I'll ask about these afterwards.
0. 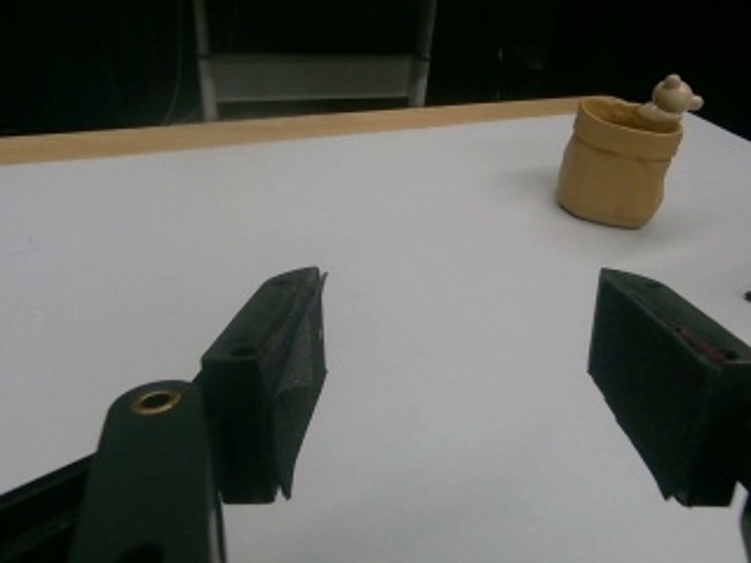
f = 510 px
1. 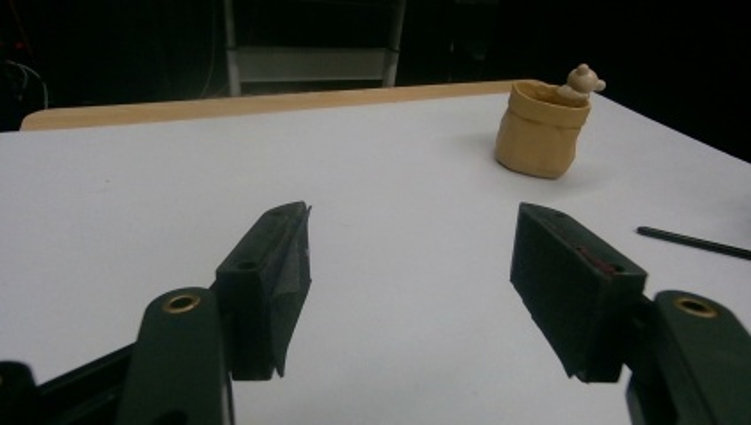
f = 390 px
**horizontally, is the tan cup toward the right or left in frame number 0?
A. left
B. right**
B

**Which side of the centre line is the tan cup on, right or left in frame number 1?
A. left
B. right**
B

